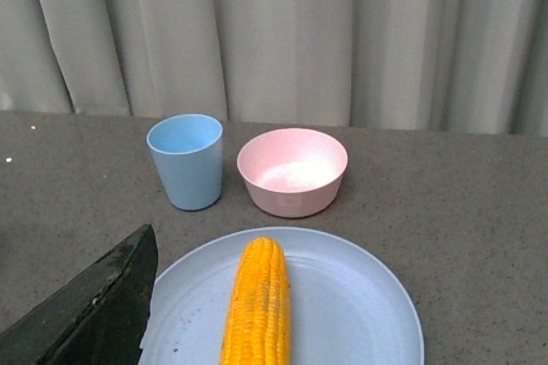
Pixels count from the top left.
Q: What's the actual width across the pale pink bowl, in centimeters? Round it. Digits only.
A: 11
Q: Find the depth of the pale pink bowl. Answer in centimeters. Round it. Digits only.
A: 59
